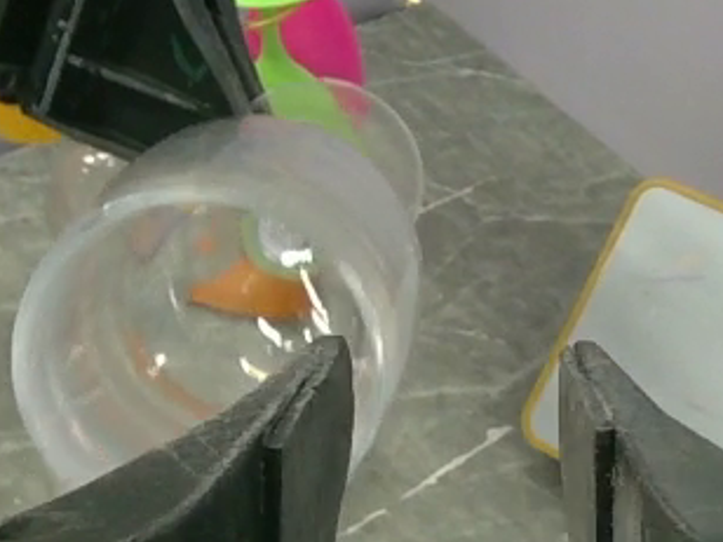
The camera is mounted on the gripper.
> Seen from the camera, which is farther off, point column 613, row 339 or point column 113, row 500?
Point column 613, row 339
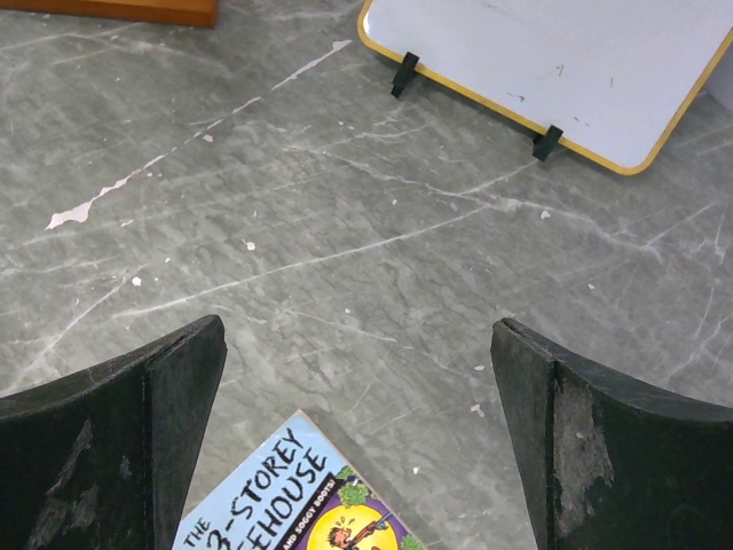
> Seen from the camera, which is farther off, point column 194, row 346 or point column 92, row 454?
Point column 194, row 346
